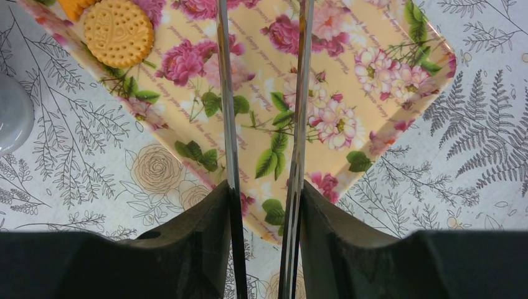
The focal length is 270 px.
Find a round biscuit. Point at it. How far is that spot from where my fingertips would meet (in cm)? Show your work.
Where the fingertips would meet: pixel (265, 185), depth: about 14.9 cm
Round biscuit: pixel (118, 33), depth: about 19.1 cm
Ahead = object depth - fingertip depth = 19.1 - 14.9 = 4.2 cm
Right of the fingertips: about -10.5 cm
Down from the fingertips: about -10.4 cm
Total distance = sqrt(ahead^2 + right^2 + down^2) = sqrt(4.2^2 + (-10.5)^2 + (-10.4)^2) = 15.4 cm
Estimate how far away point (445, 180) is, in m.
0.232
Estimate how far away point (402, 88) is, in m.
0.223
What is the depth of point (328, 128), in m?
0.217
